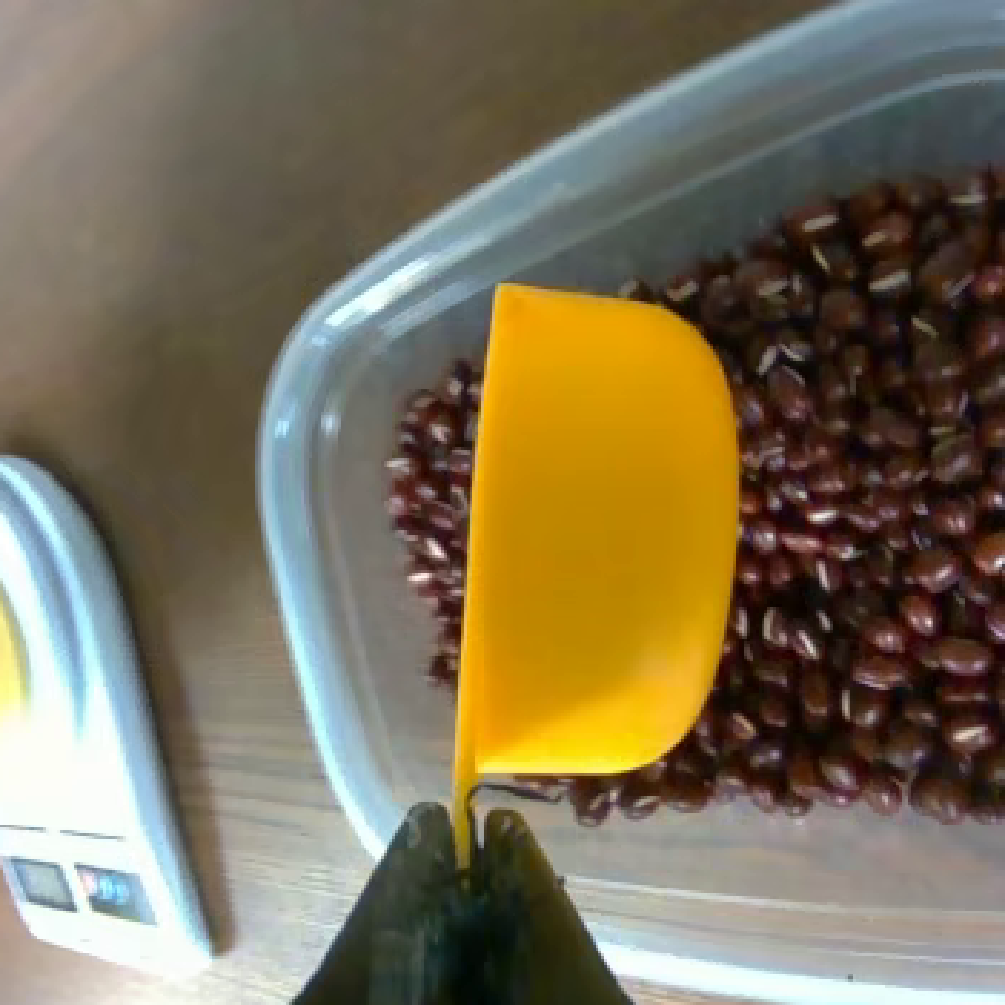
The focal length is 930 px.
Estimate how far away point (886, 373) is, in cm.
13.7
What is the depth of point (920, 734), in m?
0.138
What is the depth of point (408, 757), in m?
0.178
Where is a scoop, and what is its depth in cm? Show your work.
Pixel: (602, 548)
Endpoints: (582, 775), (622, 302)
Size in the image = sqrt((622 - 582)**2 + (775 - 302)**2) = 475 px
Actual size ~ 5.6 cm
Depth = focal length * actual size / size in the image = 930 * 5.6 / 475 = 11.0 cm
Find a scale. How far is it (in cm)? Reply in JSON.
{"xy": [78, 820], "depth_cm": 38.0}
